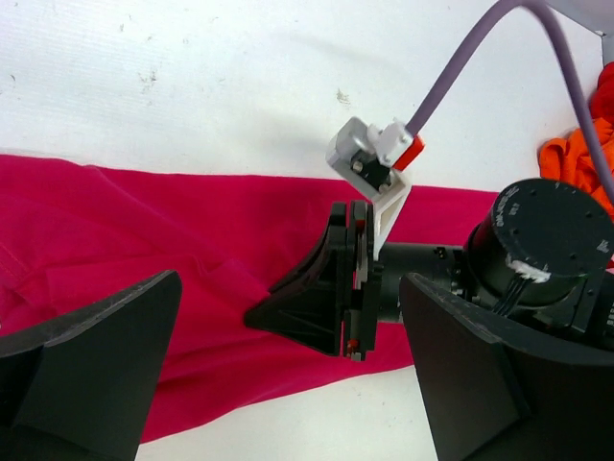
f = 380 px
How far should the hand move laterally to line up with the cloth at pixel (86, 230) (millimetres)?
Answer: left 148
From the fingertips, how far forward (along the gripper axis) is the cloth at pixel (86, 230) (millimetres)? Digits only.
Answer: 87
